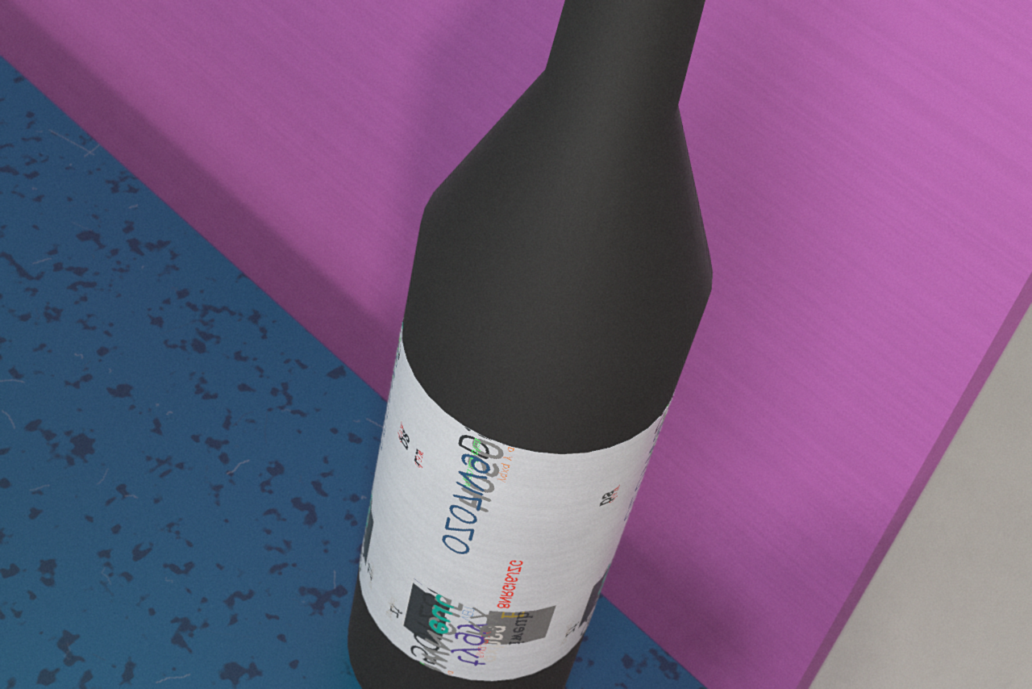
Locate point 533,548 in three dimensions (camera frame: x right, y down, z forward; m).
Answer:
(0.005, 0.056, 0.447)

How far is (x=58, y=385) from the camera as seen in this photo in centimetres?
59.5

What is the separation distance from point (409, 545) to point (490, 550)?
0.095 feet

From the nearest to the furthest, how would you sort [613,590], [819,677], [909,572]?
[613,590] < [819,677] < [909,572]

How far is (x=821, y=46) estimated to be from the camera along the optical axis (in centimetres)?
48.2

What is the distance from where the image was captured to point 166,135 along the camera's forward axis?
0.778m

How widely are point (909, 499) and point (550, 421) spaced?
0.638 feet

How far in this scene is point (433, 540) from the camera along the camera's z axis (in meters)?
0.455

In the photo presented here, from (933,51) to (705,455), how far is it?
0.199 meters

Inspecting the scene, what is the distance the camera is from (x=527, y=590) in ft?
1.516

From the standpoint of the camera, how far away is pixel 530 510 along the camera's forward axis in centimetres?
43.4

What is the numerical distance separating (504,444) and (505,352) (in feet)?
0.107

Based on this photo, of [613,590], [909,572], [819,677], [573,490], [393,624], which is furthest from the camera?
[909,572]

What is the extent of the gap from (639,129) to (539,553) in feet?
0.442

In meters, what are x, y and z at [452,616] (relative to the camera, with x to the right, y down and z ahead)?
(-0.018, 0.079, 0.474)

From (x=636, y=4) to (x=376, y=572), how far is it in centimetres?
21.3

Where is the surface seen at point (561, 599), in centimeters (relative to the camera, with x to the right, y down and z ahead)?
(1.3, 7.4, 47.3)

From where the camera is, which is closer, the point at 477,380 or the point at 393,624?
the point at 477,380

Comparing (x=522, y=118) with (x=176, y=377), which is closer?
(x=522, y=118)

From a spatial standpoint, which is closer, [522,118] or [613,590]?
[522,118]

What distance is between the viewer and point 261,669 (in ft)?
1.742

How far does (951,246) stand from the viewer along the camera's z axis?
1.581 feet

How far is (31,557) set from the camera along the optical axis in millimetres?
544
